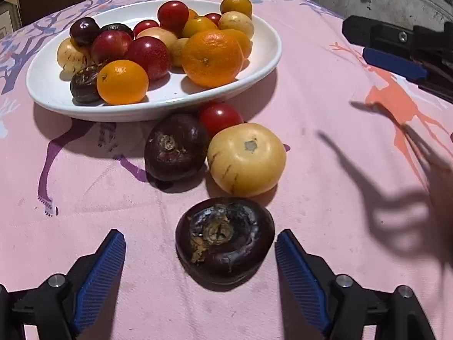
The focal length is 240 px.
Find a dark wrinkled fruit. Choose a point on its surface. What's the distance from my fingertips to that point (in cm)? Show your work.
Where the fingertips would meet: pixel (198, 234), depth ≈ 13.1 cm
Dark wrinkled fruit: pixel (225, 235), depth ≈ 10.3 cm
Ahead = object depth - fingertip depth = 10.3 - 13.1 = -2.8 cm
Right of the fingertips ≈ 1.2 cm
Down from the fingertips ≈ -0.6 cm
Distance = sqrt(ahead^2 + right^2 + down^2) = sqrt((-2.8)^2 + 1.2^2 + (-0.6)^2) = 3.1 cm
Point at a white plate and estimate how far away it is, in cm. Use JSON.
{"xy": [48, 86], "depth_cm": 17.8}
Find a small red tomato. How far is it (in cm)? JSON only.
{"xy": [217, 117], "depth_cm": 13.9}
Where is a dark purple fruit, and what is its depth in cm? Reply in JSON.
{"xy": [84, 31], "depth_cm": 17.2}
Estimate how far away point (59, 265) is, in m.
0.109
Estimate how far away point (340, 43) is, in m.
0.260
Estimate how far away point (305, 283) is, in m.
0.079
